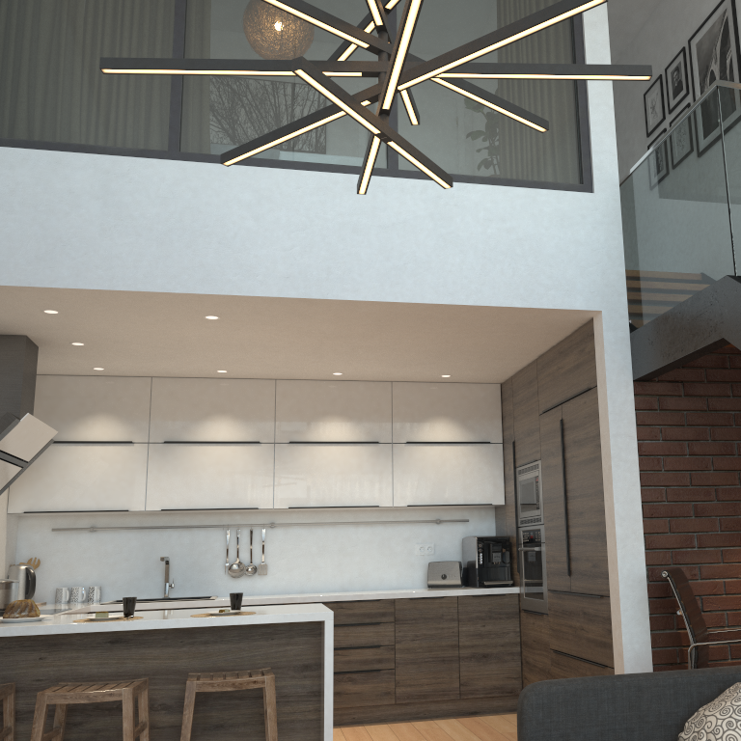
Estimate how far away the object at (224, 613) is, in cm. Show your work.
Opposite edges: (207, 614), (247, 611)
Physical size: about 19.3 cm
Apparent size = sqrt((247 - 207)^2 + (614 - 611)^2) = 40 px
Focal length: about 860 px
Depth = focal length * physical size / apparent size = 860 * 19.3 / 40 = 414.9 cm
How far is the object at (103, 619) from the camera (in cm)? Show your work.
Opposite edges: (83, 620), (129, 617)
Physical size: about 21.4 cm
Apparent size = sqrt((129 - 83)^2 + (620 - 617)^2) = 46 px
Depth = focal length * physical size / apparent size = 860 * 21.4 / 46 = 400.1 cm
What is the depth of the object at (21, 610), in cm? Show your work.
Opposite edges: (2, 614), (40, 612)
Physical size: about 18.2 cm
Apparent size = sqrt((40 - 2)^2 + (614 - 612)^2) = 38 px
Depth = focal length * physical size / apparent size = 860 * 18.2 / 38 = 411.9 cm
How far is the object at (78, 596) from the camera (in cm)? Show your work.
Opposite edges: (54, 597), (101, 595)
Physical size: about 32.1 cm
Apparent size = sqrt((101 - 54)^2 + (597 - 595)^2) = 47 px
Depth = focal length * physical size / apparent size = 860 * 32.1 / 47 = 587.4 cm
